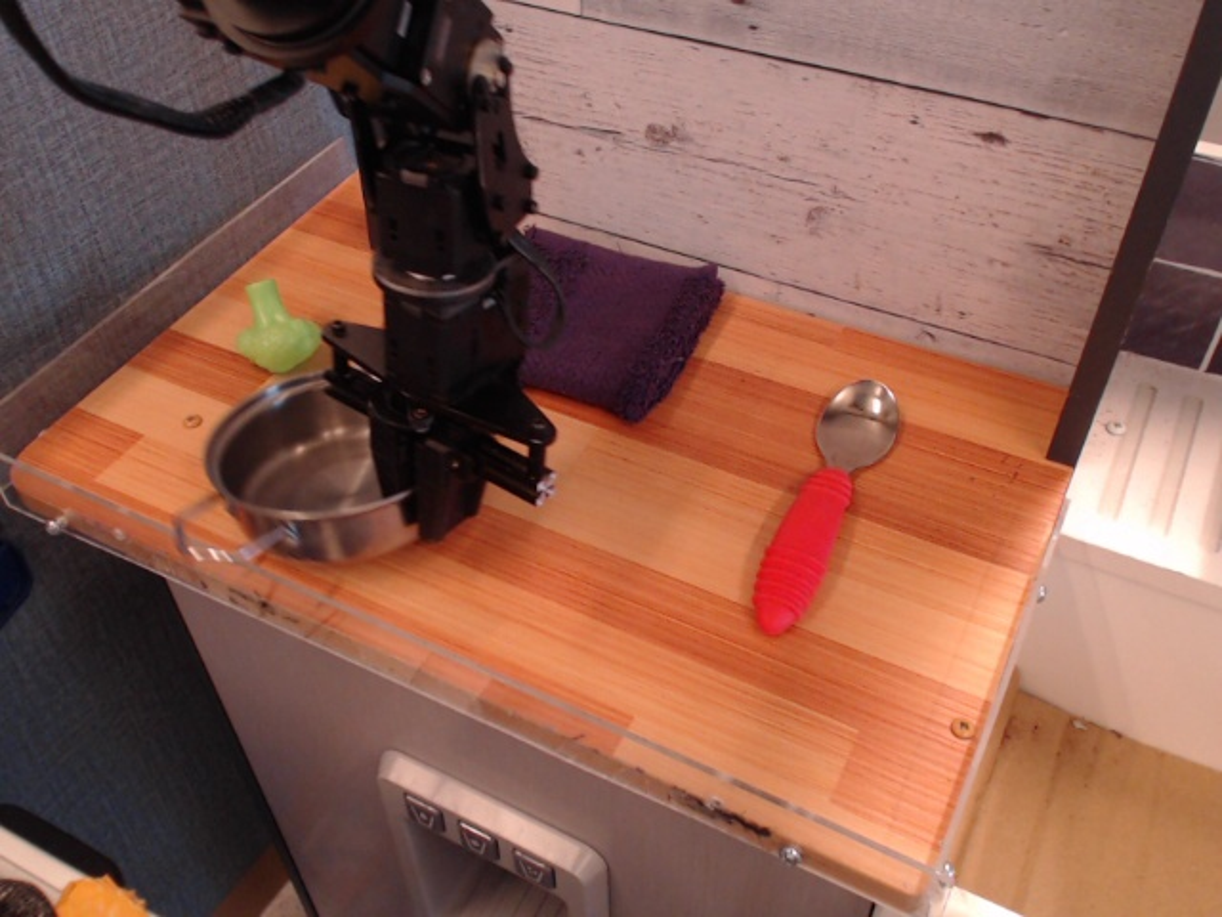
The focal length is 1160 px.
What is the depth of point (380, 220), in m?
0.36
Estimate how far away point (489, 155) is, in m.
0.34
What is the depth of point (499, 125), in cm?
34.4
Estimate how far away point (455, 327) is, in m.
0.38
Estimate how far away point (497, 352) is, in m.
0.41
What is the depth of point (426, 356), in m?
0.39
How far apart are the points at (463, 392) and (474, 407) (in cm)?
1.0
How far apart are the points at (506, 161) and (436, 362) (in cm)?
7.0
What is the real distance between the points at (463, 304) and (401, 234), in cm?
3.0
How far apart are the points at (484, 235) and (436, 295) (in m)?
0.02
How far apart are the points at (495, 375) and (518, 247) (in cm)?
4.6
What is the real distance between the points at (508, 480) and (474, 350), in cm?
4.6
